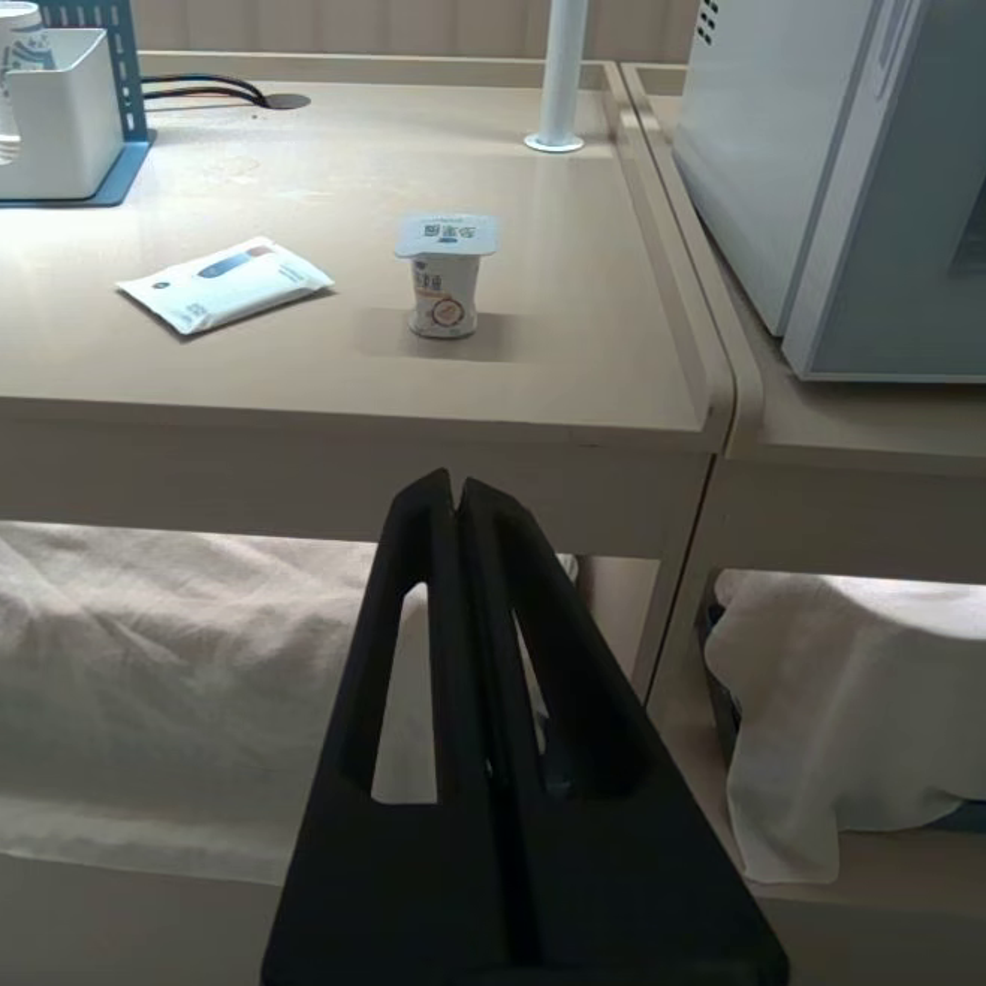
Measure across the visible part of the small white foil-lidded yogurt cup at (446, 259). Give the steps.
Actual span ≈ 7.7 cm
Edges: (446, 214), (446, 337)
Span in pixels = 337 − 214 = 123 px
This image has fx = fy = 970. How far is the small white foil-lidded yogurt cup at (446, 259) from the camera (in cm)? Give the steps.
Distance = focal length × actual span ÷ span in pixels = 970 × 7.7 ÷ 123 = 60.7 cm
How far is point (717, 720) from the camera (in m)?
1.00
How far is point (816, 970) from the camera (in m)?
0.94
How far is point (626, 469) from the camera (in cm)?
57.9
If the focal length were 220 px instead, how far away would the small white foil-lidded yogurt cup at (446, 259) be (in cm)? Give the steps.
Distance = focal length × actual span ÷ span in pixels = 220 × 7.7 ÷ 123 = 13.8 cm
